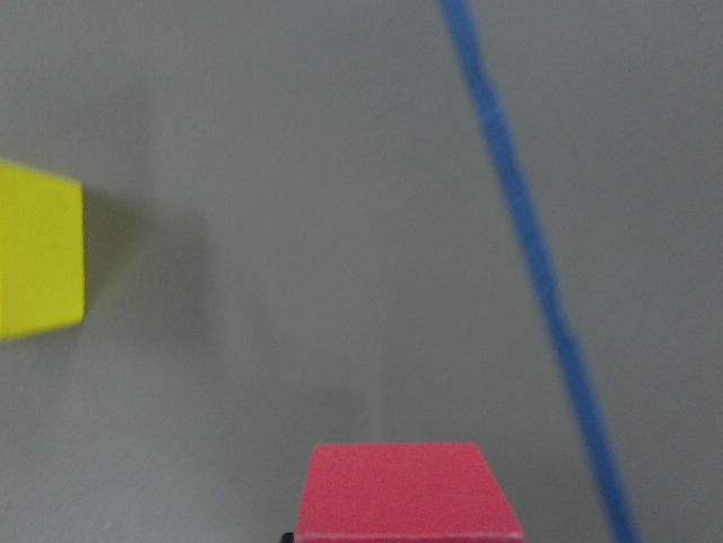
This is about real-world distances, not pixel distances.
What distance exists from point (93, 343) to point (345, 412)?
0.350 feet

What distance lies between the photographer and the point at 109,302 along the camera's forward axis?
0.21 m

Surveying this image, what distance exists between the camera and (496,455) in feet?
0.73

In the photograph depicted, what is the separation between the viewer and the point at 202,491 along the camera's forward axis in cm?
21.8

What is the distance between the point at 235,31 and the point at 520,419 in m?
0.20

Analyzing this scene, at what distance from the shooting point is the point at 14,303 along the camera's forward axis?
180 millimetres

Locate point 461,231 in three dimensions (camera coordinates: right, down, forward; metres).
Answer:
(0.042, -0.018, 0.219)

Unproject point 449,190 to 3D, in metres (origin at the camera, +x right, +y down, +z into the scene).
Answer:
(0.037, -0.035, 0.219)

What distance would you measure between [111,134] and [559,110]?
185 millimetres

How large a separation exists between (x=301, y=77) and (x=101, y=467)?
0.18 metres

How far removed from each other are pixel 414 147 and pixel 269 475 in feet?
0.49

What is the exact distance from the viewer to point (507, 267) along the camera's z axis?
0.724ft

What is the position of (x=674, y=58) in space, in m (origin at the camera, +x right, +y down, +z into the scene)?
(0.134, -0.092, 0.223)

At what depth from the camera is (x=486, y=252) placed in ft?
0.72

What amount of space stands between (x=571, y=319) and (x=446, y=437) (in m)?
0.07

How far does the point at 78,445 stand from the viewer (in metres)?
0.21

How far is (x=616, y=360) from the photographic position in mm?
224

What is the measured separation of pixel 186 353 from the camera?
0.706 ft
